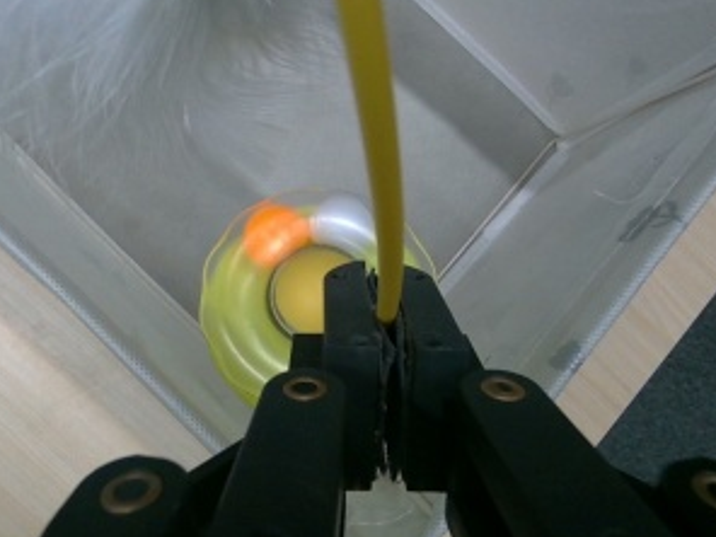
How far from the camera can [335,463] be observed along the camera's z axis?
2.34 inches

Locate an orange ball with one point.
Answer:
[272, 233]

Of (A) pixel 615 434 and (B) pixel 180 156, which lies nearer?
(B) pixel 180 156

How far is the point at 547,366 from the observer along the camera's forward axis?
17.3 cm

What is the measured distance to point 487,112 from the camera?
37.6 cm

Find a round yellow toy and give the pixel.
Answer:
(233, 310)

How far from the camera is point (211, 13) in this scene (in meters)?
0.36

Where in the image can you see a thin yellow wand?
[366, 107]

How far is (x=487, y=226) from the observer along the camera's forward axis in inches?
14.56

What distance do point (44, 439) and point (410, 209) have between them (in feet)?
0.92

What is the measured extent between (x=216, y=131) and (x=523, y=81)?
0.704 feet

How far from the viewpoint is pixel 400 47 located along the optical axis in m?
0.37

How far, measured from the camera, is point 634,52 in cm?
28.9

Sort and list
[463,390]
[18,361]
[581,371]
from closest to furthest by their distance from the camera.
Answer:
[463,390]
[18,361]
[581,371]

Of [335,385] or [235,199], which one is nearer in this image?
[335,385]

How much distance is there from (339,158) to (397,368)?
0.29 meters

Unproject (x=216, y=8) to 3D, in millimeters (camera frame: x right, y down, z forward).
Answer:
(-98, -179, 357)

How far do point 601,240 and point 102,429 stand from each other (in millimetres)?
306

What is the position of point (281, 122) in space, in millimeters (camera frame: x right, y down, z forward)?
(-52, -100, 357)

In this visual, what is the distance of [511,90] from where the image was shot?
378mm
